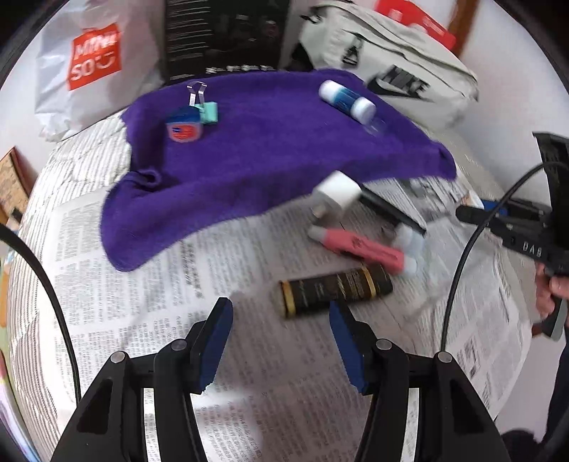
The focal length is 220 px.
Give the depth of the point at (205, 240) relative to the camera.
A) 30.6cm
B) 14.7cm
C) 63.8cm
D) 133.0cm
B
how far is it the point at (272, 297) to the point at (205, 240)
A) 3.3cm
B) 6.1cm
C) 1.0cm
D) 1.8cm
B
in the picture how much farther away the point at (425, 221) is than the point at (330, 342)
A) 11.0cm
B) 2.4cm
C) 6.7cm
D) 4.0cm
C
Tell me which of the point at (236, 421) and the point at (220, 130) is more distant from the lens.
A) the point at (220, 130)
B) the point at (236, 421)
A
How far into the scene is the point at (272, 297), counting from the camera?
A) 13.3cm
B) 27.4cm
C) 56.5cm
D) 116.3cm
A
